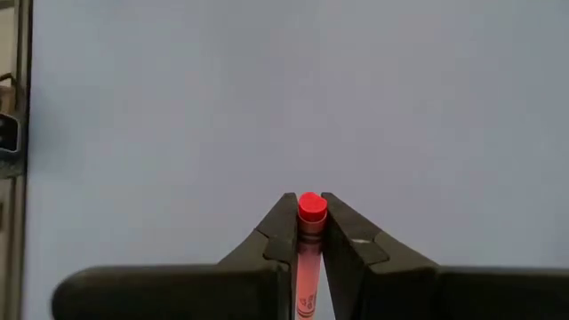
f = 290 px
The image puts the red crayon at (x=310, y=211) at a depth of 8.8 cm.
The image puts the spot at (x=307, y=41) at a depth of 34.2 cm.
The image puts the spot at (x=188, y=196) at a depth of 30.0 cm.
